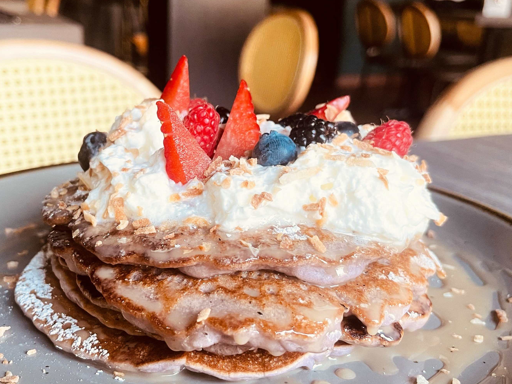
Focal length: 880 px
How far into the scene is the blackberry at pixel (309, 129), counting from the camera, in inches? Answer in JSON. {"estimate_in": 12.0}
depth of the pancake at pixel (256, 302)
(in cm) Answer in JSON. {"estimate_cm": 27.1}
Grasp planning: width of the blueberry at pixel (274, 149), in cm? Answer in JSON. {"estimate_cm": 1.5}
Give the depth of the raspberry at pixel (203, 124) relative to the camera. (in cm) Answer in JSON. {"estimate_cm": 30.8}
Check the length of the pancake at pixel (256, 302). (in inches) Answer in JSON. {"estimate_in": 4.7}
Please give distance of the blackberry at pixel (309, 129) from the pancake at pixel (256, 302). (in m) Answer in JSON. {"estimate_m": 0.069}
